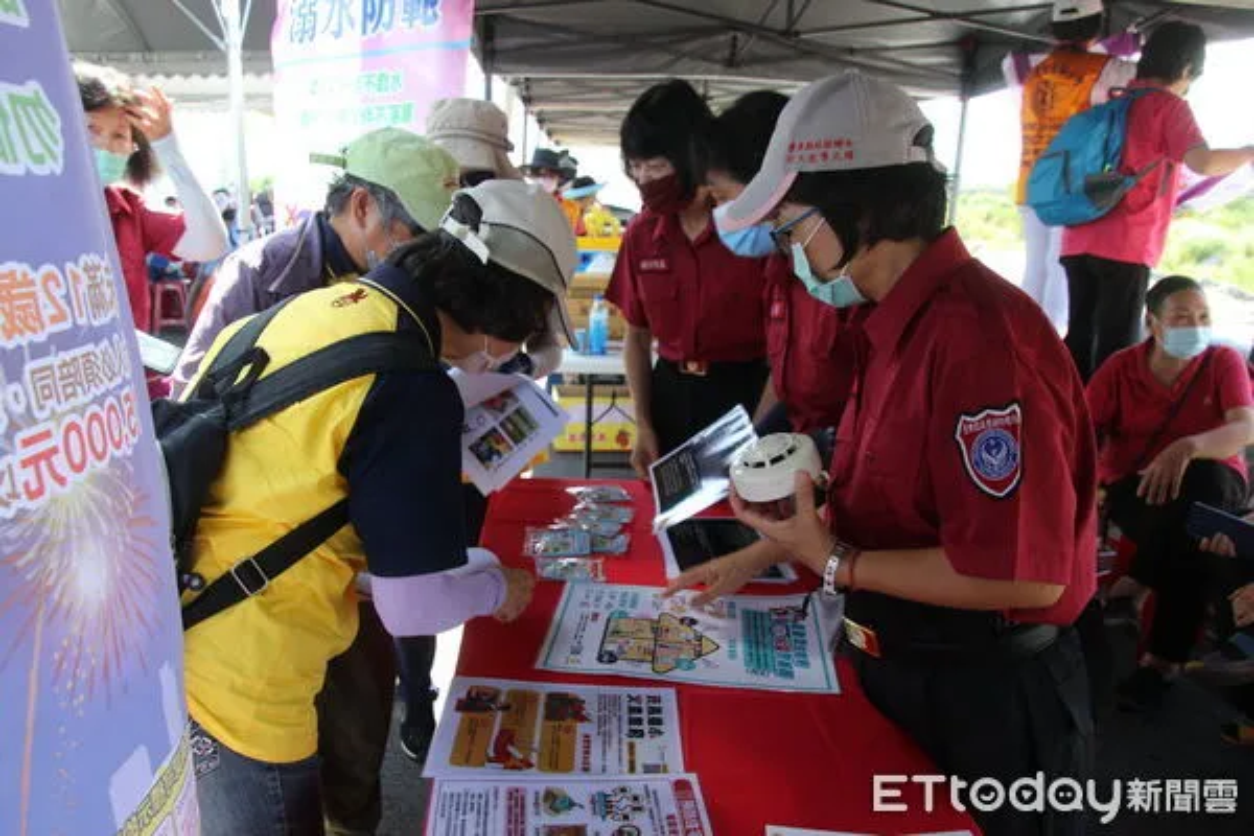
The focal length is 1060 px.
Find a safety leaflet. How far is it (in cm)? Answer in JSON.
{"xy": [692, 638], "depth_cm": 138.0}
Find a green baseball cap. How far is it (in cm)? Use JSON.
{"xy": [402, 170], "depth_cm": 159.7}
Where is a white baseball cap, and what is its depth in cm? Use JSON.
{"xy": [834, 138], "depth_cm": 119.3}
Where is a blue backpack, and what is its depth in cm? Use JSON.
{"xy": [1085, 166], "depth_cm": 272.1}
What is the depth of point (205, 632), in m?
1.163
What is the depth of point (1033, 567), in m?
1.090
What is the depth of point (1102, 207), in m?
2.701
